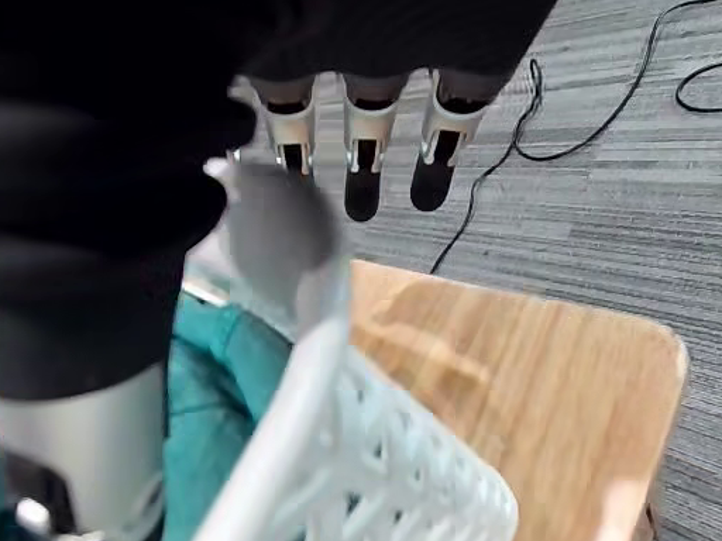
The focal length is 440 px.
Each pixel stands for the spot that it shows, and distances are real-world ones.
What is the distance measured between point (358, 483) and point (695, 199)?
1.010 metres

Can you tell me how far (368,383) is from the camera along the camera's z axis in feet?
0.347

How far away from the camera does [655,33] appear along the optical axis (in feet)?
3.629

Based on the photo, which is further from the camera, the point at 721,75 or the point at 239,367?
the point at 721,75

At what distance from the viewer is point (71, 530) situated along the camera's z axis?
7.0 centimetres

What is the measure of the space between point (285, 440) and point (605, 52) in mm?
1367

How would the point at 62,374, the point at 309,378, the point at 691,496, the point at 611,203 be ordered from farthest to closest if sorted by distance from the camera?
the point at 611,203
the point at 691,496
the point at 309,378
the point at 62,374

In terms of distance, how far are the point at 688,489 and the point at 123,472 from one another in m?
0.857

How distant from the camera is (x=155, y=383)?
0.069 m

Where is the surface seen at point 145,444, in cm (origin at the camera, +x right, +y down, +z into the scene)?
(-3.6, 2.9, 7.1)

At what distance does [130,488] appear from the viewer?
0.071m

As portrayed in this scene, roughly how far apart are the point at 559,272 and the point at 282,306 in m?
0.919

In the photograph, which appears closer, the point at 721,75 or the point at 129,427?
the point at 129,427

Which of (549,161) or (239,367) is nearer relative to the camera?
(239,367)

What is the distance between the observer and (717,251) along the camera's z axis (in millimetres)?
801

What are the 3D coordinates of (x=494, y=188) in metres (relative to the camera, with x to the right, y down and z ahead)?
(0.334, -0.205, 1.131)

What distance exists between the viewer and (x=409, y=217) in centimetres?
124.3

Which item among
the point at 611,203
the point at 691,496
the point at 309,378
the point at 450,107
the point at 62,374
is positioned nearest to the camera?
the point at 62,374

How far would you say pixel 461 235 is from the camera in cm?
111.2

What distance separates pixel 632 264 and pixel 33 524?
984 mm

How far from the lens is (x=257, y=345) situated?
161 mm

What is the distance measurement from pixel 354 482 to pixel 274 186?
0.241 ft

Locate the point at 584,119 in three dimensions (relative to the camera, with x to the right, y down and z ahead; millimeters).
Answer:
(530, -357, 1088)
